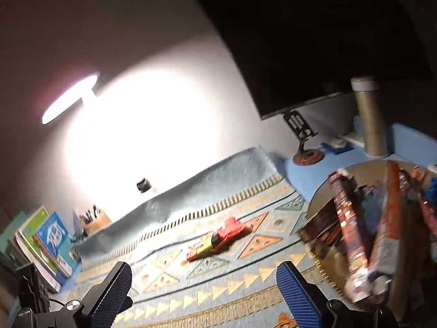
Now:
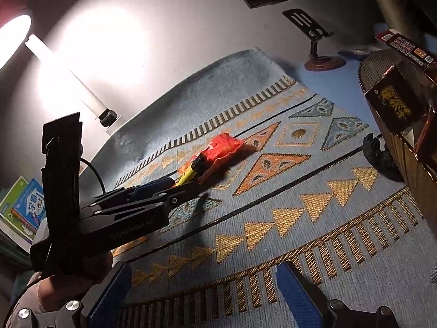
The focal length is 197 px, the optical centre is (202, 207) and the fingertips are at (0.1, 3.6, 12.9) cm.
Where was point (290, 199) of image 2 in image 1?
[269, 262]
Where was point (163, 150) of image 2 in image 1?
[184, 219]
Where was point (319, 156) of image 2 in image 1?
[288, 238]
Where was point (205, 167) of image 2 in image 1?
[219, 240]
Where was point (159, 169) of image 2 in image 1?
[183, 235]
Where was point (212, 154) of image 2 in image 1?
[224, 232]
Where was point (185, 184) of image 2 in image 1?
[206, 250]
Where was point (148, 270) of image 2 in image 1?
[182, 299]
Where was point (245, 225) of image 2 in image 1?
[244, 275]
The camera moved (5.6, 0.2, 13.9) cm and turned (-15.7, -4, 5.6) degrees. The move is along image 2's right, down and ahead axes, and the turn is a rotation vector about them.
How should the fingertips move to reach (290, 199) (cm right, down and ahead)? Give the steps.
Same point in image 1: (269, 262)
Lens distortion: small
Corrected for the turn = (269, 262) rotated by (15.7, 4, -5.6) degrees = (285, 200)
Shift in x = 285 - 290 = -5 px, too small to triangulate
Depth ~ 14.8 cm
Right of the camera ~ 7.1 cm
Down from the camera ~ -0.7 cm
Offset = (right, down, depth) - fingertips = (7.1, -0.7, 14.8) - (0.1, 3.6, 12.9) = (7.0, -4.3, 1.9) cm
Between the fingers? no
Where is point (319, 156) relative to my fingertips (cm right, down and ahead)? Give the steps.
Same point in image 1: (288, 238)
Lens distortion: too large to triangulate
Depth ~ 15.4 cm
Right of the camera ~ 10.8 cm
Down from the camera ~ -4.7 cm
Offset = (right, down, depth) - fingertips = (10.8, -4.7, 15.4) - (0.1, 3.6, 12.9) = (10.7, -8.3, 2.5) cm
Between the fingers? no
